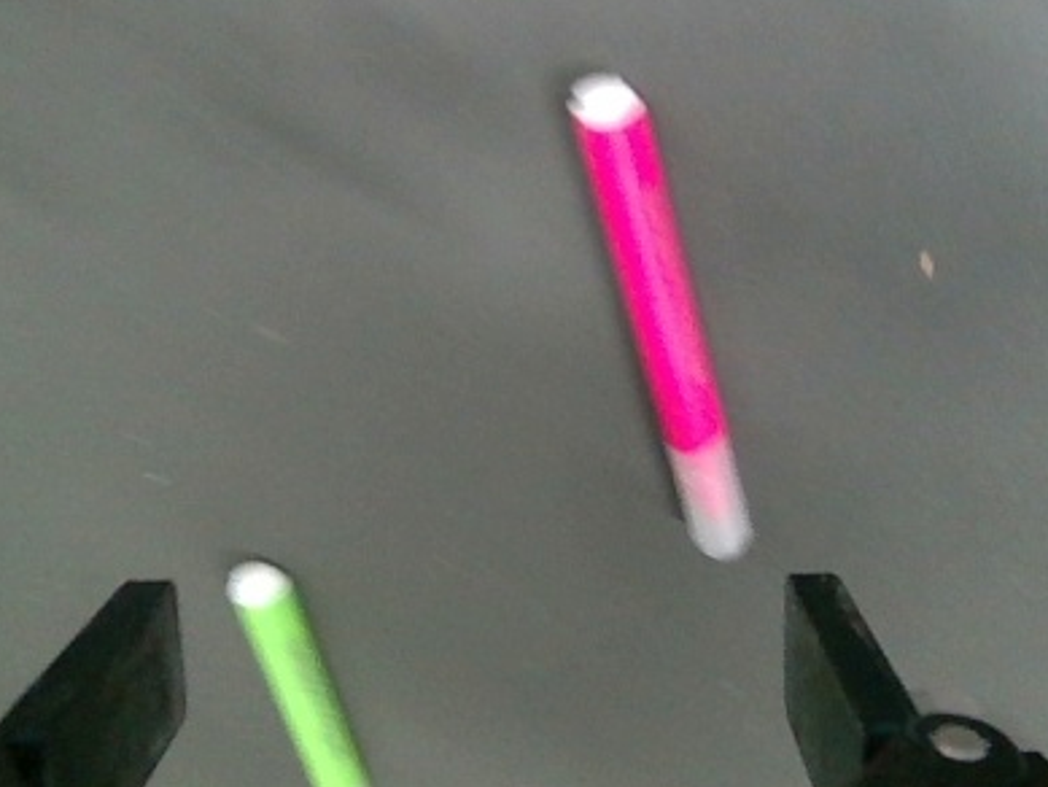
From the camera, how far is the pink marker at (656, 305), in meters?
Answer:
0.247 m
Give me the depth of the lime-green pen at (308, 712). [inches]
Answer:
13.0 in
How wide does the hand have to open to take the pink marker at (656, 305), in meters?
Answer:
0.016 m
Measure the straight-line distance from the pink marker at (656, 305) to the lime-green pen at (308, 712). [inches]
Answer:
7.4 in
